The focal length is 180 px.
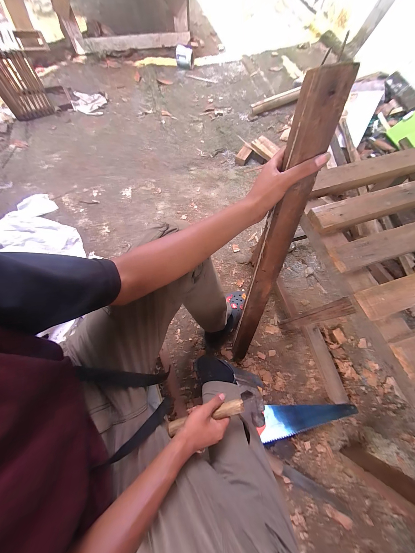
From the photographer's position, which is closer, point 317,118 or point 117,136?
point 317,118

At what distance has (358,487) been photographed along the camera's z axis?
580mm

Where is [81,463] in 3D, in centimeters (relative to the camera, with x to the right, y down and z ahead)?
(-18.6, 27.7, 27.2)

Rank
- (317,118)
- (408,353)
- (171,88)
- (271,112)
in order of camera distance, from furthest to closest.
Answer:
(171,88) → (271,112) → (408,353) → (317,118)

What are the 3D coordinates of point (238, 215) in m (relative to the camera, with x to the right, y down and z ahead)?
(0.051, -0.101, 0.304)

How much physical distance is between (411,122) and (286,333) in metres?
1.387

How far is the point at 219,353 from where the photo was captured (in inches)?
29.12

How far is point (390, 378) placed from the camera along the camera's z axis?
68.1 centimetres

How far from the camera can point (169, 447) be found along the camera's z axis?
1.145ft

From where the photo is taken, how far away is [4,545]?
158 millimetres

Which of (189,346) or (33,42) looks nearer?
(189,346)

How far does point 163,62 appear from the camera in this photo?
155.2 centimetres

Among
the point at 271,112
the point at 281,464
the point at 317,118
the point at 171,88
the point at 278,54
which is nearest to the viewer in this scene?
the point at 317,118

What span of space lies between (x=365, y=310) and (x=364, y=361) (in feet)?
1.750

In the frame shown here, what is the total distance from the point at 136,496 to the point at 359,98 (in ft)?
6.752

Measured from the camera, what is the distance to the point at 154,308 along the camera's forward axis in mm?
395

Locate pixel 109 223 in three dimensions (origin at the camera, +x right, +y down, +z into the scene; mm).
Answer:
(-487, -263, 914)

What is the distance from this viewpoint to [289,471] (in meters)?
0.584

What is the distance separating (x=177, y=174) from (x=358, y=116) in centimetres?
117.0

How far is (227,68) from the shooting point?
1.601 m

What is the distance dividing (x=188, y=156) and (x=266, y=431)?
1363mm

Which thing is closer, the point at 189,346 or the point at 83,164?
the point at 189,346

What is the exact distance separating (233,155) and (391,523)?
5.419 ft
